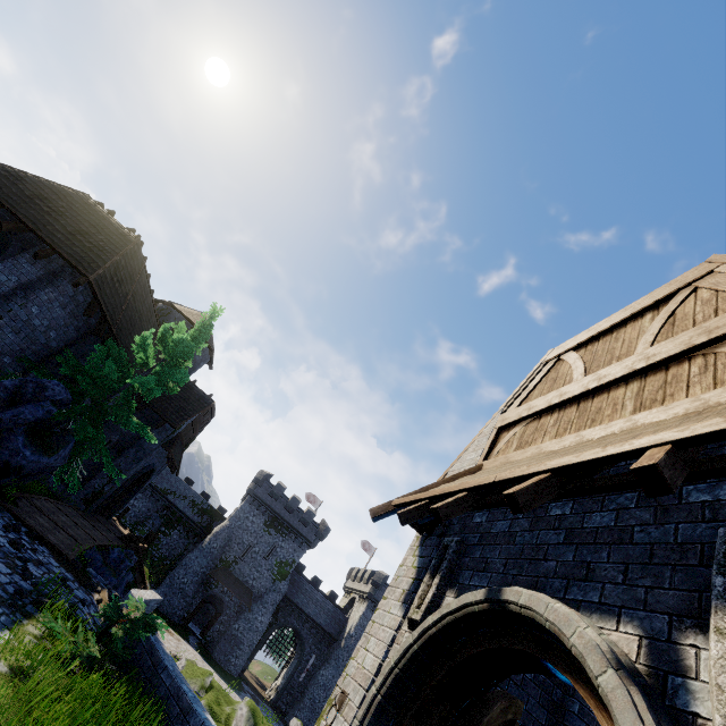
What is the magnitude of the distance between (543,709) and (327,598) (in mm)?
51857

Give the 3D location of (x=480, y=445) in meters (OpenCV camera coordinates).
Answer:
(2.30, 1.61, 7.12)

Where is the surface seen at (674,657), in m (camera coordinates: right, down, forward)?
(2.03, 1.92, 2.37)

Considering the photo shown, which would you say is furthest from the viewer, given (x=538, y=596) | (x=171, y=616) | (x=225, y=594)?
(x=225, y=594)

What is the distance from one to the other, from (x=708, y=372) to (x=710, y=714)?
314 centimetres

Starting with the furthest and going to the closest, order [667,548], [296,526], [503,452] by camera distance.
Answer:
[296,526]
[503,452]
[667,548]

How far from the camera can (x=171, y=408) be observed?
22672 millimetres

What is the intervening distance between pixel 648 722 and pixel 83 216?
19029 millimetres

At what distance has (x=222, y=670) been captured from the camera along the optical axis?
35.8m

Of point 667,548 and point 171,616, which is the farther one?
point 171,616

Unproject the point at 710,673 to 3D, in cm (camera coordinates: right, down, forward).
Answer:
(202, 180, 211)

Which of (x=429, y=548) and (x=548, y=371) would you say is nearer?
(x=429, y=548)

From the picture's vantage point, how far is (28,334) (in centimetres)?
1217

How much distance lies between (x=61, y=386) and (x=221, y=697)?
1684 centimetres

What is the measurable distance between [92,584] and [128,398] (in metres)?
6.33

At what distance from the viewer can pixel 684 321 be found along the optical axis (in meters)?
4.82

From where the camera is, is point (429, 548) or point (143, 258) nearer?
point (429, 548)

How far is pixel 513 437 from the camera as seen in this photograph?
6.48 m

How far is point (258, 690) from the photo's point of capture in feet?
138

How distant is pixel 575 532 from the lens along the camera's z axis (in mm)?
3752

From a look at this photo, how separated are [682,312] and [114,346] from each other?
52.0 ft

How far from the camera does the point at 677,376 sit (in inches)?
166

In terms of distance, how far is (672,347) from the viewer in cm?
450
